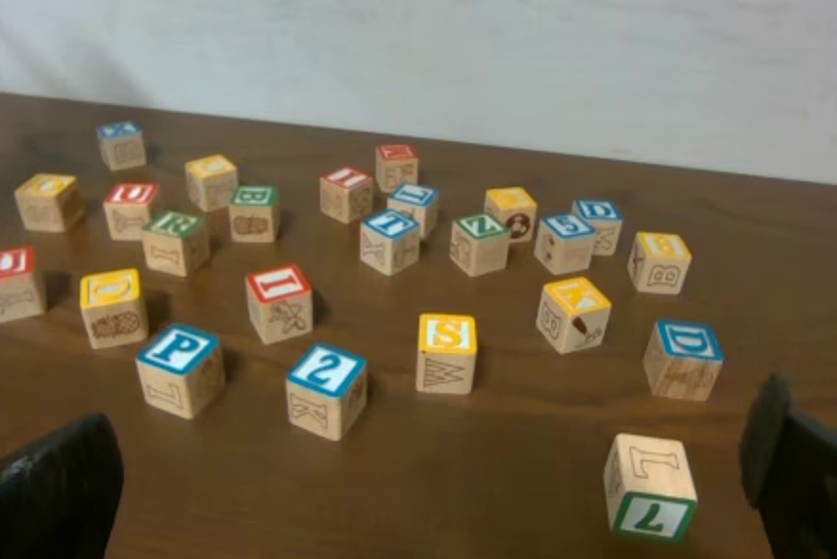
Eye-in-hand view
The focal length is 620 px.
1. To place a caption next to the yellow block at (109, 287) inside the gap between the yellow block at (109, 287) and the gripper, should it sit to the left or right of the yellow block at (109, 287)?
right
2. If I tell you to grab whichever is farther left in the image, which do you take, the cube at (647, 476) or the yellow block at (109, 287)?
the yellow block
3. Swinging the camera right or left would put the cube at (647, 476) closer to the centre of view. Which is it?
right
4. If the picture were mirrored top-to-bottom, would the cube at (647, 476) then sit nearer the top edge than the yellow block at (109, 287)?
yes
